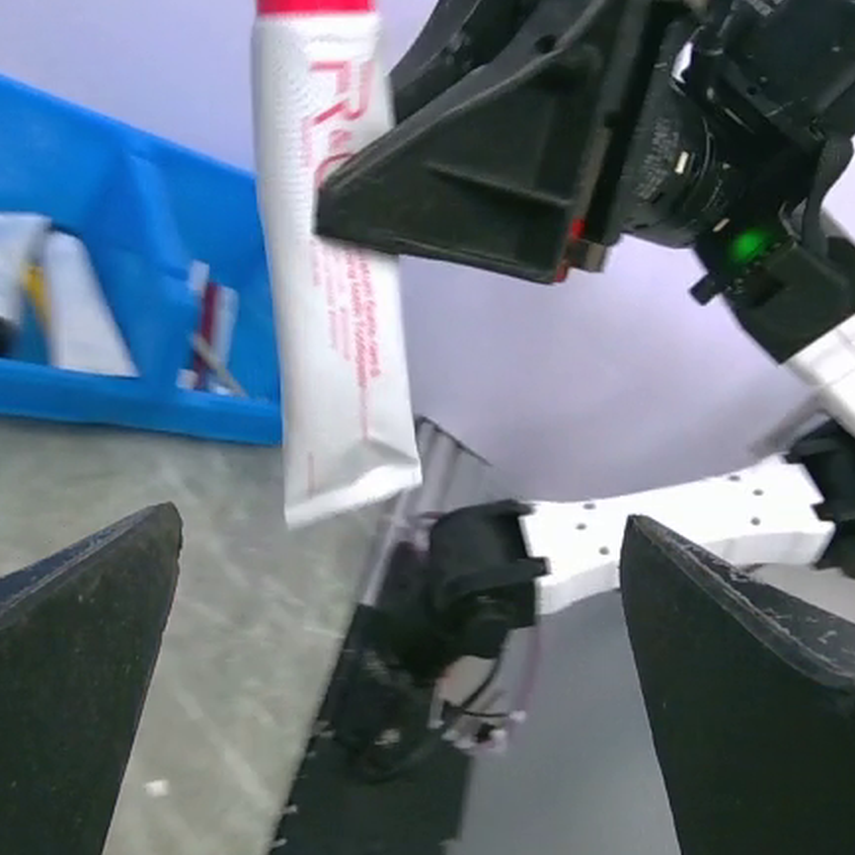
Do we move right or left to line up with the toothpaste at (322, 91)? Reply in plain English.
I'm going with left.
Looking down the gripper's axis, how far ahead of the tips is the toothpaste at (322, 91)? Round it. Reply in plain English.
Roughly 10 centimeters.
